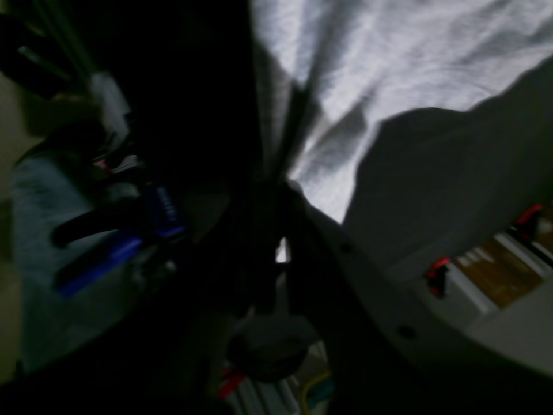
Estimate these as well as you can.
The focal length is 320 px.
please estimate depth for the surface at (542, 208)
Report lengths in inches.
26.7 inches

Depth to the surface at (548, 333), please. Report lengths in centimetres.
153.5 centimetres

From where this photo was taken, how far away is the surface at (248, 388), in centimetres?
50.9 centimetres

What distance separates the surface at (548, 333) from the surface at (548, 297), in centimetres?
19.4 centimetres

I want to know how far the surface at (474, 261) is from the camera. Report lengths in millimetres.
1729 millimetres

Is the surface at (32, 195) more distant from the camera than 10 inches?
yes

